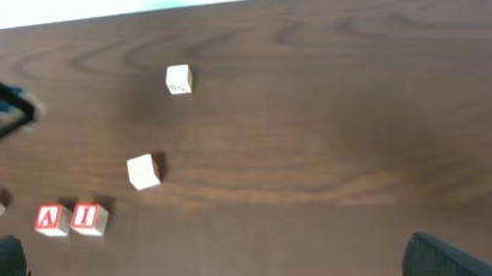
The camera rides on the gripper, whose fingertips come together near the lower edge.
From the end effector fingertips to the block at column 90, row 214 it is 395 mm.
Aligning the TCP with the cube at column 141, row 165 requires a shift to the left.
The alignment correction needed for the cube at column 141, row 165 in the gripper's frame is 84 mm left and 176 mm down.
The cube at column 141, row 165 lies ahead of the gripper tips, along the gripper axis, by 342 mm.
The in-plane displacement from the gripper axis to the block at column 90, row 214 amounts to 141 mm left and 218 mm down.
